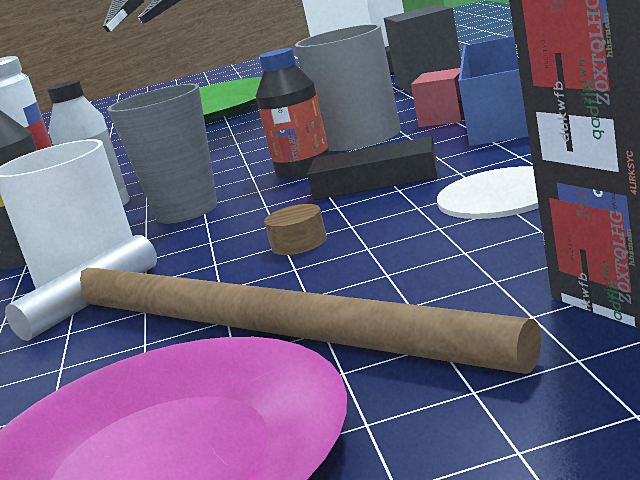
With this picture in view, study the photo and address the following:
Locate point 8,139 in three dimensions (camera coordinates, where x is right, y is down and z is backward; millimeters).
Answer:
(-247, -80, -686)

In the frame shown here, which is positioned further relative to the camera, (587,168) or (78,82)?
(78,82)

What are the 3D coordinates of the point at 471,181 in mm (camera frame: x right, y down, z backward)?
(112, -43, -643)

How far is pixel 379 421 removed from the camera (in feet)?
1.256

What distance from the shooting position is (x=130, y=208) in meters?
0.800

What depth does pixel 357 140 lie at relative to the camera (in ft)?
2.669

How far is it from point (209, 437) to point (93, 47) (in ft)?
15.638

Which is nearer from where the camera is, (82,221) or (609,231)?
(609,231)

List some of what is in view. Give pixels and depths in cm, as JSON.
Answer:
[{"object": "coaster", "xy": [491, 194], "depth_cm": 60.8}, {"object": "mug", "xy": [63, 207], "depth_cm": 60.7}]

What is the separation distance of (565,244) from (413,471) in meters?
0.148

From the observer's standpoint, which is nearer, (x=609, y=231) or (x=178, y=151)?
(x=609, y=231)

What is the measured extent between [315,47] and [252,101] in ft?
1.158

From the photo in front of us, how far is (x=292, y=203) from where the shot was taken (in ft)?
2.310

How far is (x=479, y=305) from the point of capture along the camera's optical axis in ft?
1.524

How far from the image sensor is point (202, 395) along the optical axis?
16.99 inches

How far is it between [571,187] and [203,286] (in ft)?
0.718

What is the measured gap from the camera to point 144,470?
0.381 metres

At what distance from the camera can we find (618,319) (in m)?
0.415
